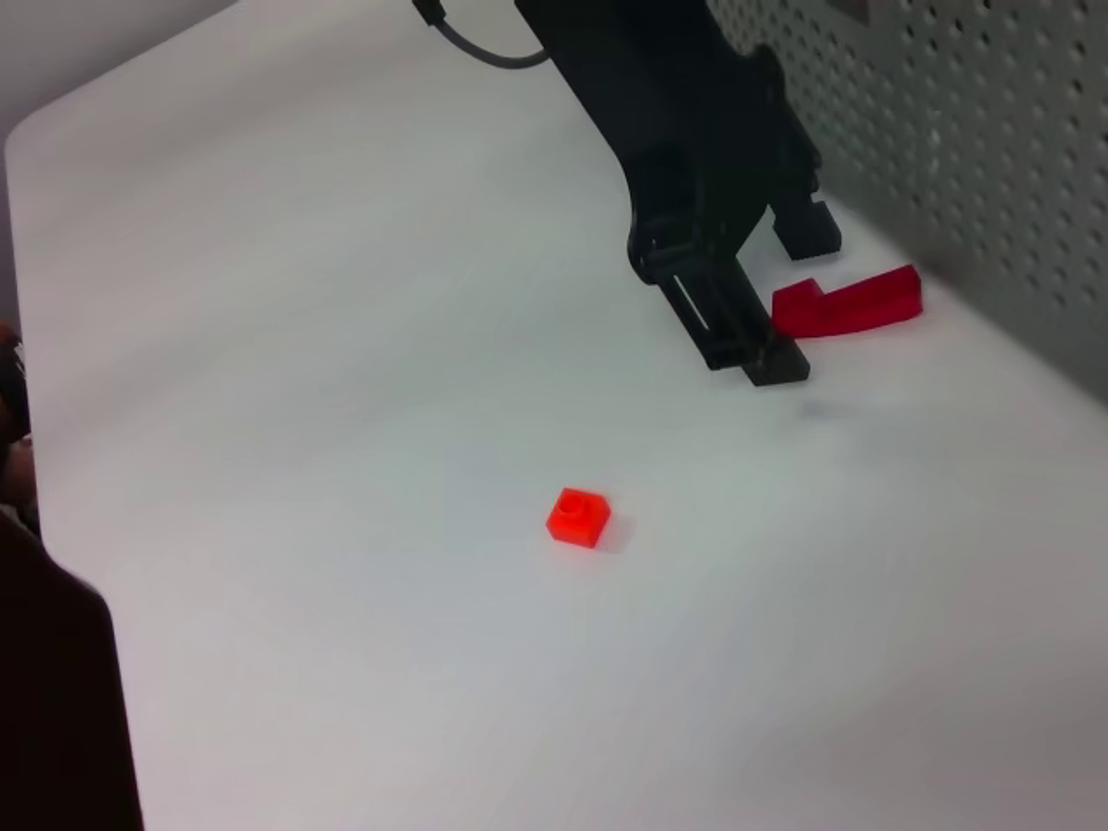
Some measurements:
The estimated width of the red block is 1.9 centimeters.
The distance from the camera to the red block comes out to 34.4 centimeters.
